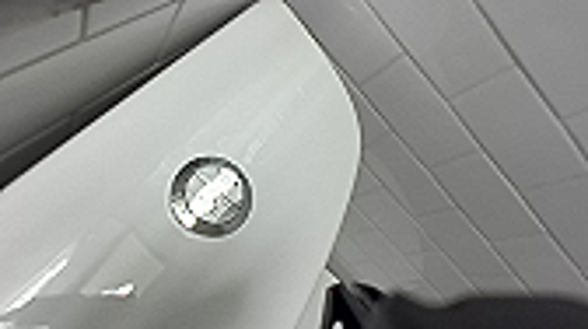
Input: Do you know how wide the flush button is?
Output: approximately 2.3 inches
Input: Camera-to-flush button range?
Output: approximately 9.1 inches
